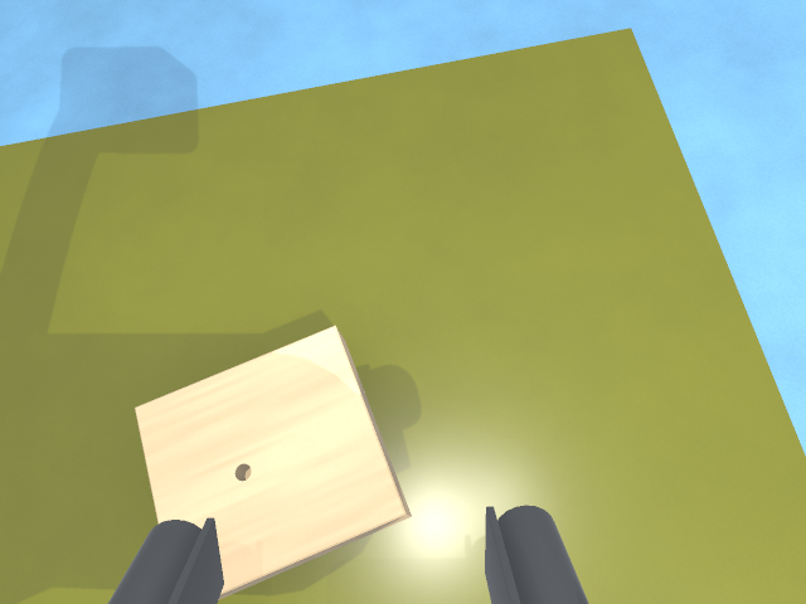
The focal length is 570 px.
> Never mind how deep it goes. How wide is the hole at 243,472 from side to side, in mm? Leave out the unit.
5
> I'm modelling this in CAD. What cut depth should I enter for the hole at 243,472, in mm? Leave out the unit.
9
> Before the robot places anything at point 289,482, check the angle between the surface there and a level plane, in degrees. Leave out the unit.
0
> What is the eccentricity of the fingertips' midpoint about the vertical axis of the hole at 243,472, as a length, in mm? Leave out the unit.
49
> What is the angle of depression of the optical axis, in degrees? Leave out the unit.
67
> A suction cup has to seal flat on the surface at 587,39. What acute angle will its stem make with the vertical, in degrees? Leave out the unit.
6
